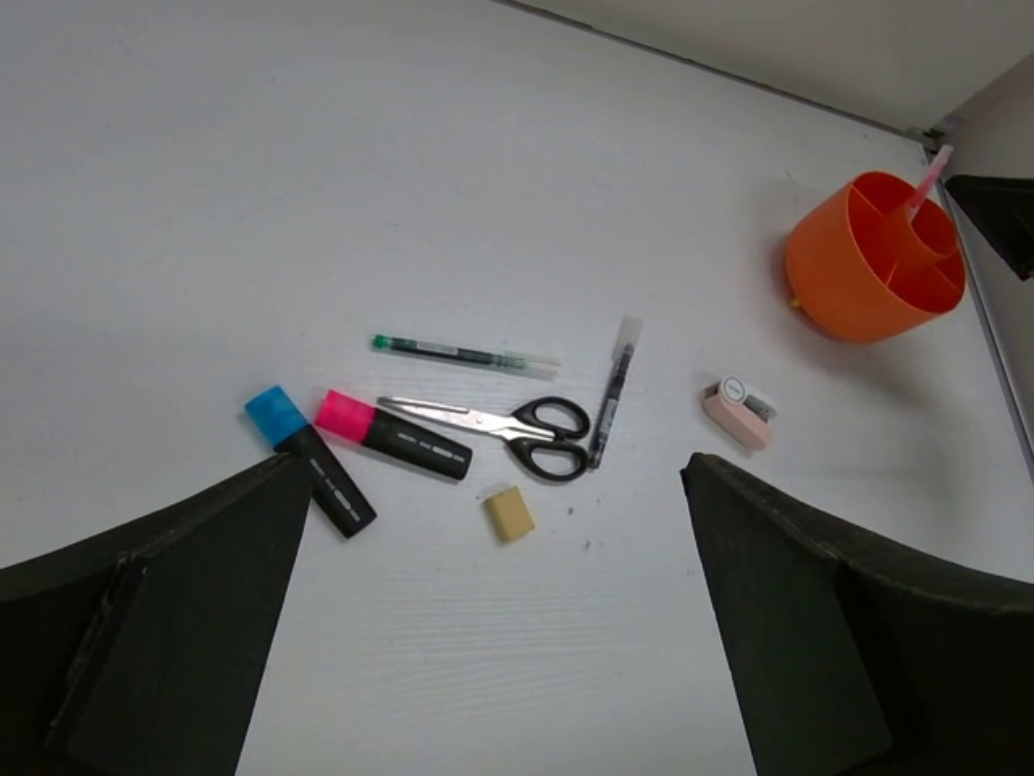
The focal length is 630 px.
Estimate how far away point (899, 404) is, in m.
0.64
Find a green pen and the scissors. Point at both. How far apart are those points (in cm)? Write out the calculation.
Green pen: at (522, 364), depth ~ 47.9 cm
Scissors: at (529, 435), depth ~ 45.8 cm
Difference in the image plane ~ 5.3 cm
Depth difference = 47.9 - 45.8 = 2.1 cm
Total distance = sqrt(difference in the image plane**2 + depth difference**2) = sqrt(5.3**2 + 2.1**2) = 5.7 cm
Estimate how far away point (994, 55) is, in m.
0.73
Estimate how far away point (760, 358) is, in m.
0.58
